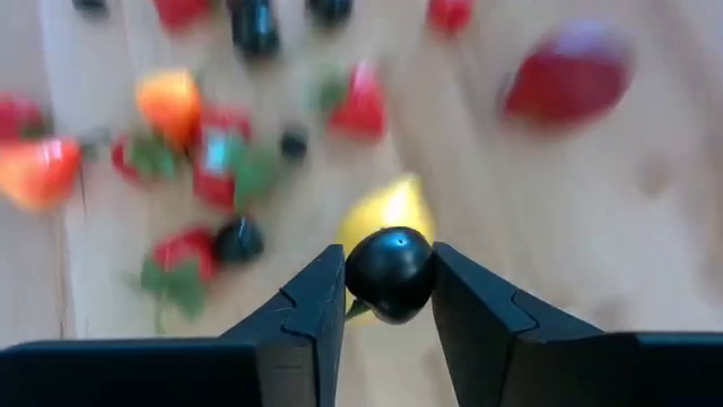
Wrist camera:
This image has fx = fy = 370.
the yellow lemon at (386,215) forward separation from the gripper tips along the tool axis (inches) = 2.0
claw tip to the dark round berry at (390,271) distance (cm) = 1.8
